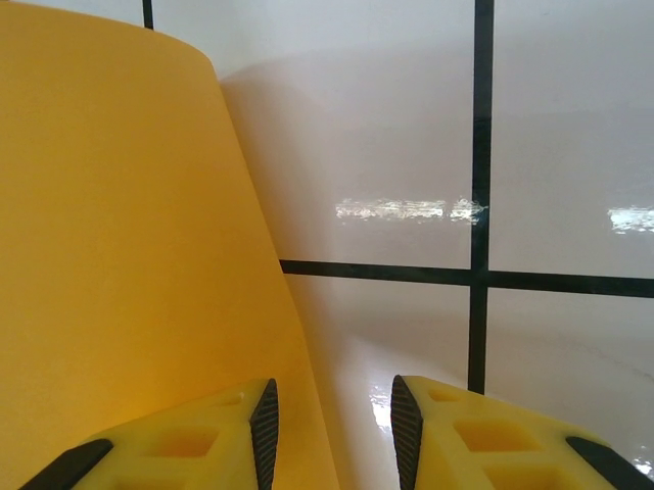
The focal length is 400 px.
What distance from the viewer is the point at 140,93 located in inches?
3.20

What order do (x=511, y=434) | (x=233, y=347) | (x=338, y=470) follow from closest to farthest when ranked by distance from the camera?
(x=511, y=434) < (x=233, y=347) < (x=338, y=470)

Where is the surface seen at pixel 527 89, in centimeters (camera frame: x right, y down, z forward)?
(4.4, -3.5, 8.7)

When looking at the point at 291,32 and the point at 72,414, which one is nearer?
the point at 72,414

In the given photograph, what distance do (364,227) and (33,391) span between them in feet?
0.254

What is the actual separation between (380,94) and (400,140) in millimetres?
13

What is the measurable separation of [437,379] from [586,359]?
0.034 m

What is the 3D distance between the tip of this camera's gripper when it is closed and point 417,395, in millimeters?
23

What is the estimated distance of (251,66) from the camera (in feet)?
0.376

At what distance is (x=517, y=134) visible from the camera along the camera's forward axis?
0.089m

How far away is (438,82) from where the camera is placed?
0.094m

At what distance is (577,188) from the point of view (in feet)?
0.280

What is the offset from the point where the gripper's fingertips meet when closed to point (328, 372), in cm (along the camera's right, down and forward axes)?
(-0.2, 0.2, 2.5)

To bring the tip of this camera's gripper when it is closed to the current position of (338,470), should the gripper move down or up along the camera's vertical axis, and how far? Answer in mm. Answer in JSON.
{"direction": "down", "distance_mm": 33}

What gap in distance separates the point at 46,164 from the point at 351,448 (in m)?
0.105

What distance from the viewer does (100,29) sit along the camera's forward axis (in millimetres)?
76

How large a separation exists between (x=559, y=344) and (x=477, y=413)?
0.112 ft

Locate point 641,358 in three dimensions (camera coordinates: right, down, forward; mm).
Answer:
(67, 23, 85)

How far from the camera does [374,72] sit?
10.0 centimetres

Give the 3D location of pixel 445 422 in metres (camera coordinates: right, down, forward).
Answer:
(0.020, 0.029, 0.068)

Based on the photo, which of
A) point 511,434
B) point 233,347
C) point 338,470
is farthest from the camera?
point 338,470

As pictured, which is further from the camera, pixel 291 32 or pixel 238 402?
pixel 291 32

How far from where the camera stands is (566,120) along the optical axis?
84 mm

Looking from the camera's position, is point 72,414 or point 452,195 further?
point 452,195

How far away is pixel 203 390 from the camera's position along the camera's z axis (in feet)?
0.278

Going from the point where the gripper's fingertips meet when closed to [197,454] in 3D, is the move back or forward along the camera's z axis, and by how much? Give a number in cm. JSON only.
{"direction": "back", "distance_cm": 2.2}
